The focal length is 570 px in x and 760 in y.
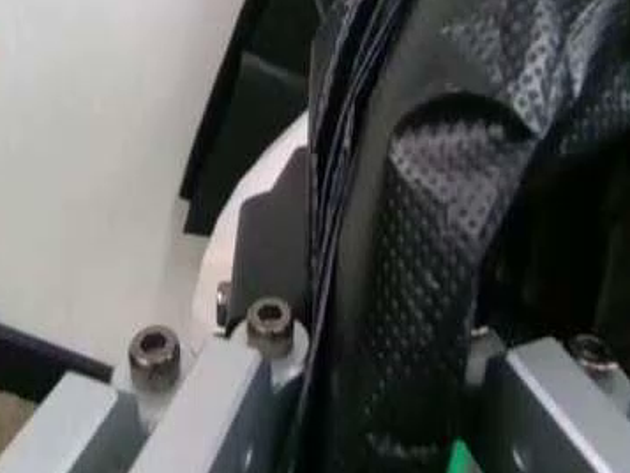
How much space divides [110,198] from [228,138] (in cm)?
11.4

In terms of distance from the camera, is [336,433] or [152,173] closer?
[336,433]

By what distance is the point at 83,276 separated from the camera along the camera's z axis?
46.4cm

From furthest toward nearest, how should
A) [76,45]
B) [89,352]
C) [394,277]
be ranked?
[89,352]
[76,45]
[394,277]

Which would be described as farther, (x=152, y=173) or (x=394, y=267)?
(x=152, y=173)

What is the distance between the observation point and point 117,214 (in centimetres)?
44.6

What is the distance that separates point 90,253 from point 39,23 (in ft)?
0.475

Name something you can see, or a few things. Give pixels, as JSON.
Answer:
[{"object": "bag", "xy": [429, 217]}, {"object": "white bin", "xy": [262, 191]}]

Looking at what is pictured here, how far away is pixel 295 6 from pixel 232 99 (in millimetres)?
64

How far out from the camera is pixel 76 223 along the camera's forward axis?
1.453 feet

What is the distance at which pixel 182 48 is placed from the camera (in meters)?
0.401

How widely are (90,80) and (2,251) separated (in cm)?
13.5

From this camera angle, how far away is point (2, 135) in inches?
15.83

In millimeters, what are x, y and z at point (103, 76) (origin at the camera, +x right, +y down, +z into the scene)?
(-153, -86, 398)

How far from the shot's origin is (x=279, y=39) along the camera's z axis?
371mm

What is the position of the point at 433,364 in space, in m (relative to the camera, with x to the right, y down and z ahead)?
(0.016, 0.013, 0.079)

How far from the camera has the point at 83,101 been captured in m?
0.403

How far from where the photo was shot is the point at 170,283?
1.580ft
